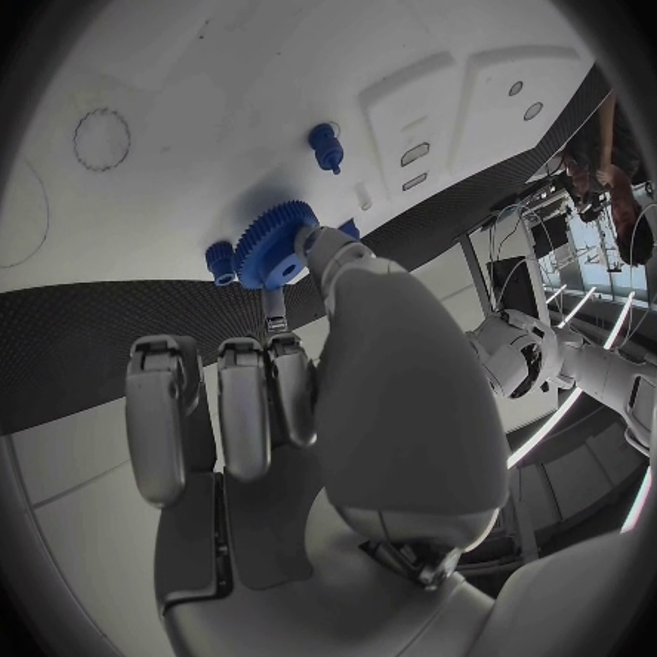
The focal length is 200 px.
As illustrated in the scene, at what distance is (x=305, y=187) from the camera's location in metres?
0.12

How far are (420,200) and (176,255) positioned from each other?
250 mm

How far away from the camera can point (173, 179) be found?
0.07m

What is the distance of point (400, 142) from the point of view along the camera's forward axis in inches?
4.07

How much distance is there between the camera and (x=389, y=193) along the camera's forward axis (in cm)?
16.5

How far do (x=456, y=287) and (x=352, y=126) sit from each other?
4.378 feet

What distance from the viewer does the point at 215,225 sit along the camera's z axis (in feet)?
0.36

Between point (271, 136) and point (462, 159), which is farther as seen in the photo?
point (462, 159)

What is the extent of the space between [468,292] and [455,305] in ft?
0.38

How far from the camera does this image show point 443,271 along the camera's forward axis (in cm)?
115.5

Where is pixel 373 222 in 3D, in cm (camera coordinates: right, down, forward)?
(5.3, -9.9, 21.8)

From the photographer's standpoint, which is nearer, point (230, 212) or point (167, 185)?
point (167, 185)

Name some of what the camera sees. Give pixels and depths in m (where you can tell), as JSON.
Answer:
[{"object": "gear", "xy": [275, 243]}, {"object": "small blue peg", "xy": [324, 145], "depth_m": 0.084}]

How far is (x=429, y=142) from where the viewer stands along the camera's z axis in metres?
0.11

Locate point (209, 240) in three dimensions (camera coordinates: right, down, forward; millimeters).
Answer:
(-83, -49, 119)

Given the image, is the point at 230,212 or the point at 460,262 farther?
the point at 460,262

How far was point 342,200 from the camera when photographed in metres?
0.15

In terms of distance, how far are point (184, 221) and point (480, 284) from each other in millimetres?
907
